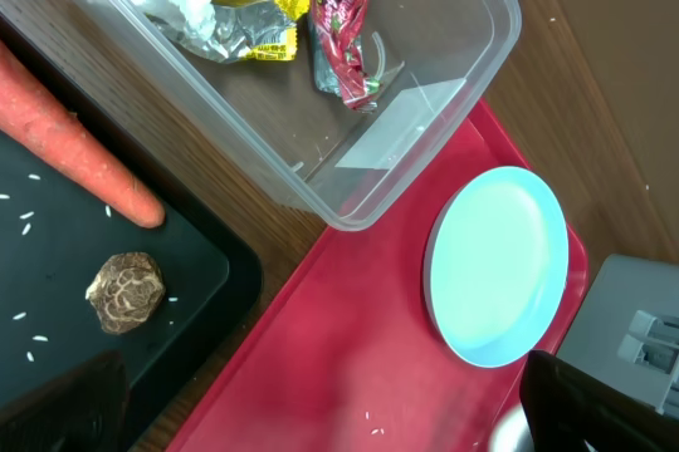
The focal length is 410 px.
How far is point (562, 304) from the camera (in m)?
0.443
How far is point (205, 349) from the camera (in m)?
0.243
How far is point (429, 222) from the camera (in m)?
0.353
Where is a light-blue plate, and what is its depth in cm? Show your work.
Pixel: (496, 256)
Edges: (496, 168), (496, 365)
Size in pixels = 365 - 168 = 197 px
True size ≈ 18.4 cm
Distance = focal length * true size / size in pixels = 410 * 18.4 / 197 = 38.3 cm
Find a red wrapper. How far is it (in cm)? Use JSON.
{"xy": [340, 35], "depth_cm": 28.3}
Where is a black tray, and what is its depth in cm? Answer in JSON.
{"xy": [45, 263], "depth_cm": 22.4}
